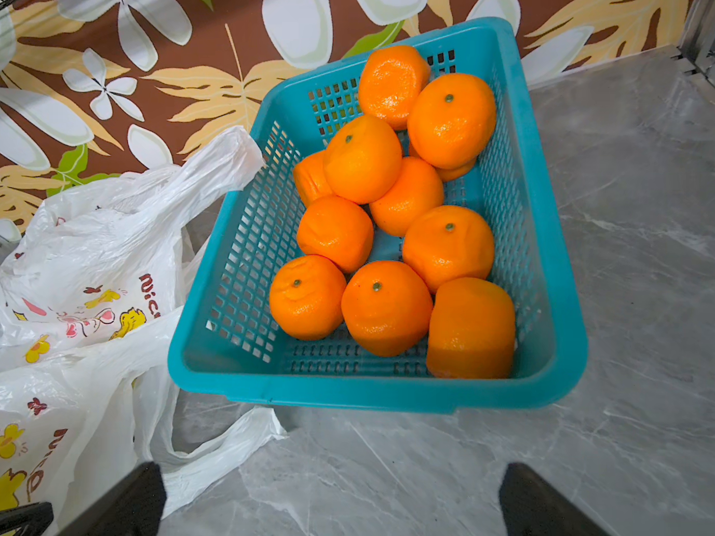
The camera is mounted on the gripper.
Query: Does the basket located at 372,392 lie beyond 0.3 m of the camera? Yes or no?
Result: no
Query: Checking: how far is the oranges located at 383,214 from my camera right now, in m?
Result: 0.345 m
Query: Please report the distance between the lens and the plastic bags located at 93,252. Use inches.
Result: 13.6 in
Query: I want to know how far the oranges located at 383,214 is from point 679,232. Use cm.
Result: 23.6 cm
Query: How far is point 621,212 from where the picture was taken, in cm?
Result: 32.6 cm
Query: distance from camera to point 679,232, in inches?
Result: 11.9 in
